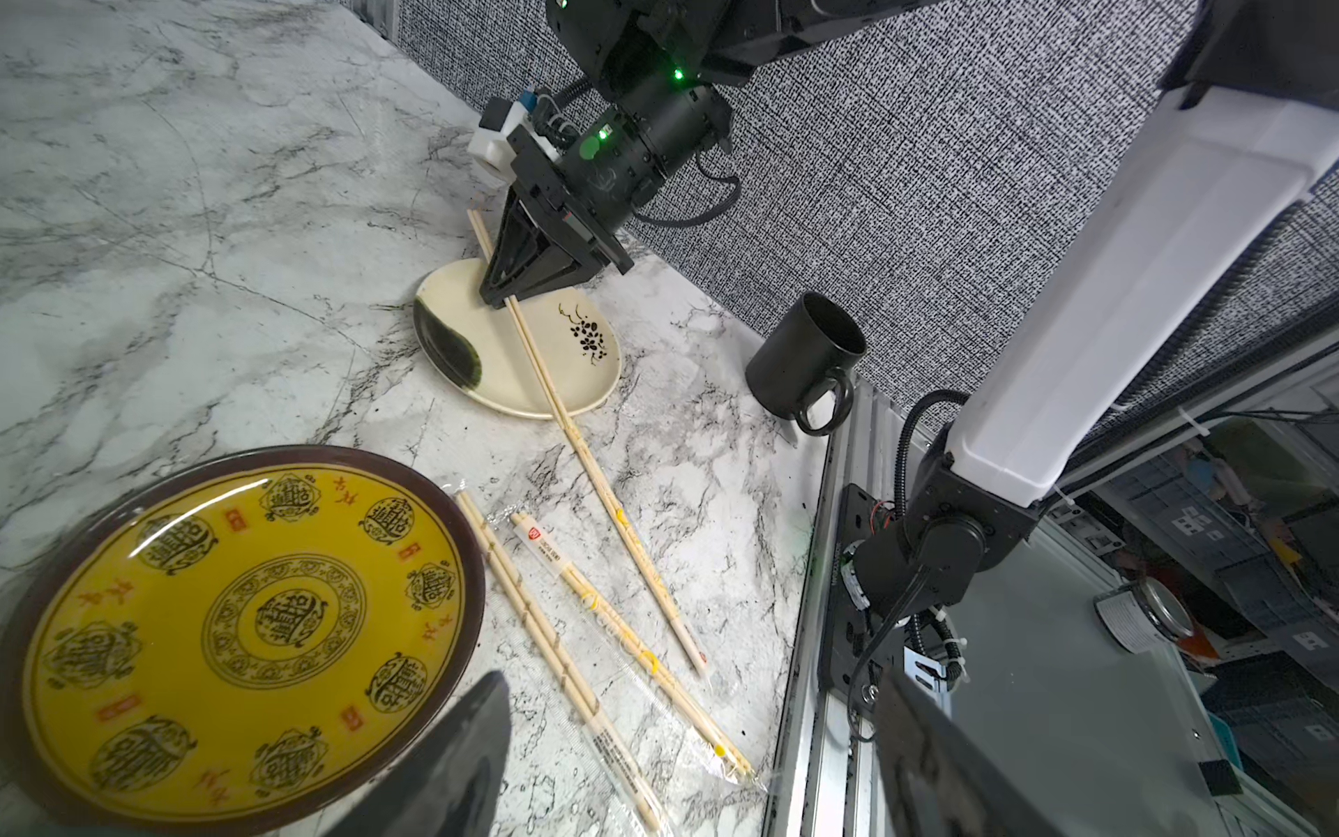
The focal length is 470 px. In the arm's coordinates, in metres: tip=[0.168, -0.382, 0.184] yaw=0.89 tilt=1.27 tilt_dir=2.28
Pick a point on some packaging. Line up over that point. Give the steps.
Packaging: at (655, 669)
Where the gripper would land: (498, 800)
Error right in the image ≈ 0.072 m
Error up in the image ≈ 0.059 m
Image right, in the arm's axes = (cos(yaw), sin(yaw)) = (cos(0.89), sin(0.89)) = (0.629, 0.777)
Image up, in the arm's axes = (-sin(yaw), cos(yaw)) = (-0.777, 0.629)
Move = error right · image right + error up · image up = 0.072 · (0.629, 0.777) + 0.059 · (-0.777, 0.629) = (-0.001, 0.093) m
Target = tip + move = (0.168, -0.382) + (-0.001, 0.093) = (0.167, -0.289) m
Length of the move = √((-0.001)² + 0.093²) = 0.093 m
Lined up already (within 0.02 m)? 0.093 ≥ 0.02, so no
